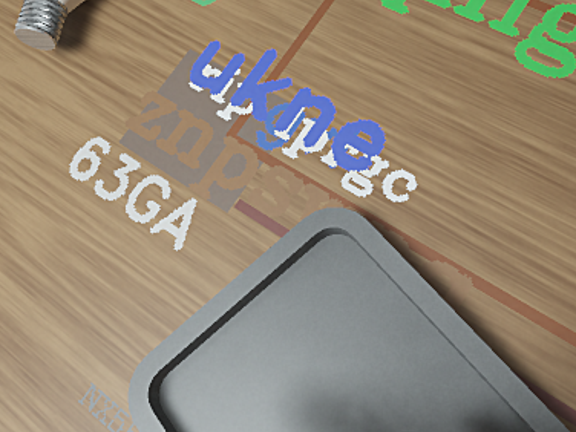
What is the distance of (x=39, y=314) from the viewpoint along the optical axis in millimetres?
225

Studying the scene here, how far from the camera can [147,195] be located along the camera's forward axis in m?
0.23

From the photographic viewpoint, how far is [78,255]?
22.9 cm

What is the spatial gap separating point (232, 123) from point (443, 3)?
9.3 centimetres

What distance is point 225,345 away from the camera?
202 mm

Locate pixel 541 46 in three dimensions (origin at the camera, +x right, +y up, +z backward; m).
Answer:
(0.091, 0.060, -0.211)

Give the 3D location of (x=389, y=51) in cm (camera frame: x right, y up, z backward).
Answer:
(3.9, 6.2, -22.5)

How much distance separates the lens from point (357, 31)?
0.23 m

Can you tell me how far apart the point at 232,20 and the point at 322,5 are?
3.8 cm

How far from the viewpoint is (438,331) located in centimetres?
18.7

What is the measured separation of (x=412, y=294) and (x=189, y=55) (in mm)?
135

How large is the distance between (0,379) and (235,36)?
0.16 meters

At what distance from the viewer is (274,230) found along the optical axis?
21.4 centimetres

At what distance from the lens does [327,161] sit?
0.22 meters
